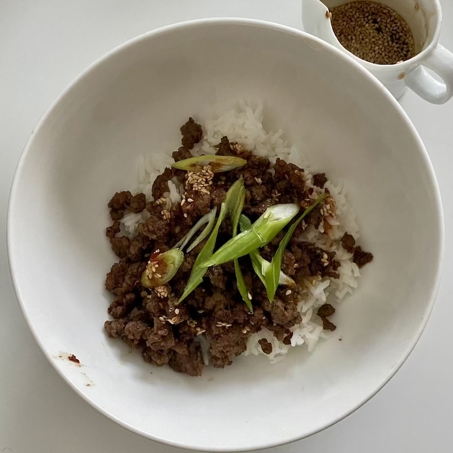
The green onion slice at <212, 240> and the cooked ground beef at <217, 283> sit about 2.1 cm from each other.
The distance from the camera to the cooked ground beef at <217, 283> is 33.2 cm.
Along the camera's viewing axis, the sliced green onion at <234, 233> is 33.6 cm out.
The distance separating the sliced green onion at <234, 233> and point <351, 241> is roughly 6.2 cm.
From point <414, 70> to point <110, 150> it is 15.9 cm.
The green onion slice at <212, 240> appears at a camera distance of 33.2 cm.
